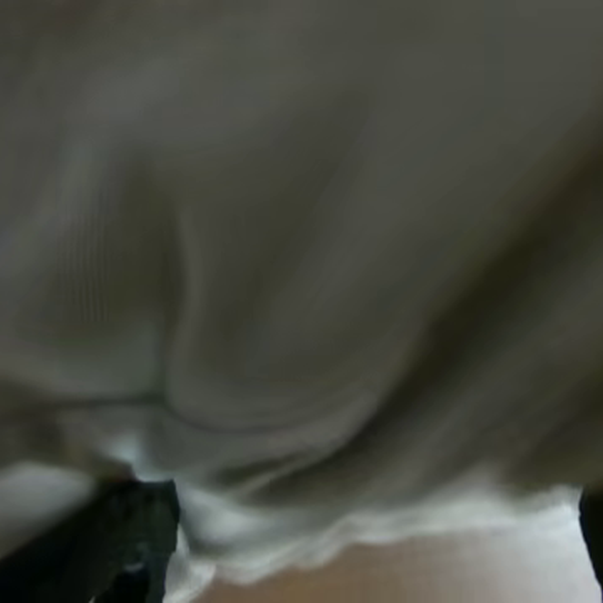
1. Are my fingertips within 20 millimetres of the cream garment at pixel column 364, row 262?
No
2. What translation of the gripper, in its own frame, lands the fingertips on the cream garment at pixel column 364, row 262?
2 millimetres left, 41 millimetres up and 6 millimetres forward
